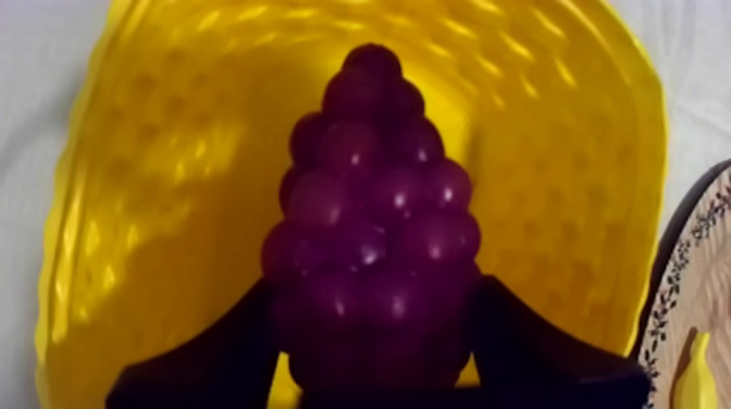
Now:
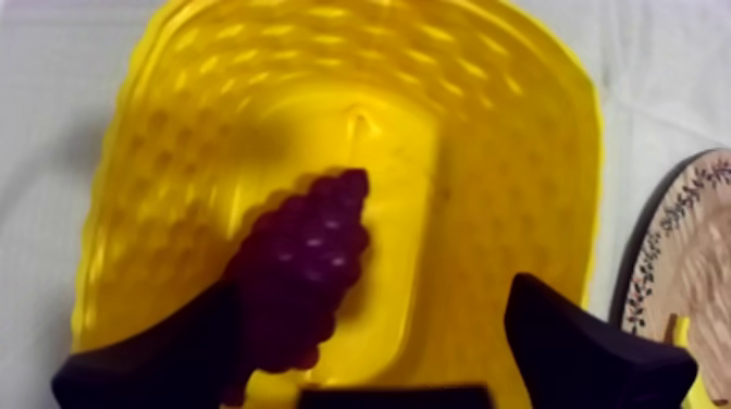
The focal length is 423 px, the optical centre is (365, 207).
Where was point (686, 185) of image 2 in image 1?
[720, 192]
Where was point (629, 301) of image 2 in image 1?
[653, 314]
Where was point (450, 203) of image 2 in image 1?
[476, 196]
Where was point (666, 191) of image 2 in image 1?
[700, 197]
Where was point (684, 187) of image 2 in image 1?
[718, 194]
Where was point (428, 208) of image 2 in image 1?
hidden
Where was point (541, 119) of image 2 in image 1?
[594, 115]
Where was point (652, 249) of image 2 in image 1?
[681, 259]
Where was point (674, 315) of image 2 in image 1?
[695, 330]
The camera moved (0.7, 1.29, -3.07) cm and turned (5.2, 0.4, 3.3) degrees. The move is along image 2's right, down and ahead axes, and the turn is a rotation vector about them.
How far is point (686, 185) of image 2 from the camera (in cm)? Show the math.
In image 1: (720, 192)
Lens distortion: too large to triangulate
Depth ≈ 26.9 cm
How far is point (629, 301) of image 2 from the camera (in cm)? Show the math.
In image 1: (653, 314)
Lens distortion: too large to triangulate
Depth ≈ 25.4 cm
